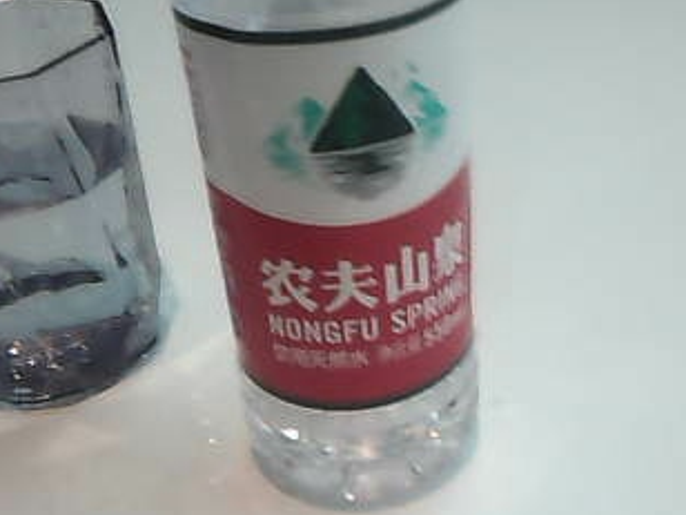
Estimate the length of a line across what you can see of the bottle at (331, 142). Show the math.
Physical size ~ 5.5 cm
Endpoints: (202, 144), (467, 141)
Size in pixels = sqrt((467 - 202)**2 + (144 - 141)**2) = 265 px
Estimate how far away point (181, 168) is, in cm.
43.8
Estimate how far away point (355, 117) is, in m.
0.189
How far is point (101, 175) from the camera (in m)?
0.274
